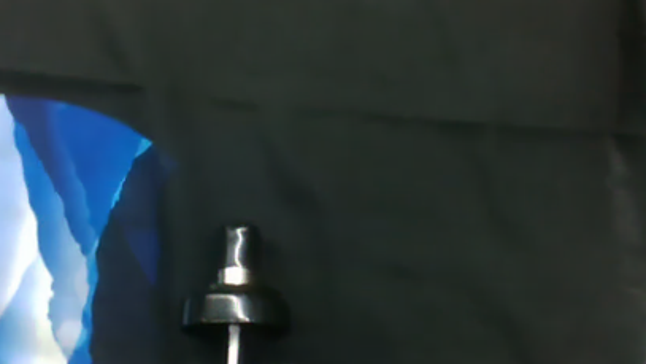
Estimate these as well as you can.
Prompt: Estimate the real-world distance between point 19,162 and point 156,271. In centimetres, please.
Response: 11.1 centimeters

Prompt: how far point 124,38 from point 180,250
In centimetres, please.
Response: 13.8 centimeters

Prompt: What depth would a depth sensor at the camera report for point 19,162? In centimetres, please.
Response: 44.7 centimeters

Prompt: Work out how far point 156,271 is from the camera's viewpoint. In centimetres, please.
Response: 44.6 centimeters

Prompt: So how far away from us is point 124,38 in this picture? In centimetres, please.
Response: 44.7 centimeters

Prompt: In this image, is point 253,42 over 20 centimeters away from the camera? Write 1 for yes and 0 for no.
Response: 1

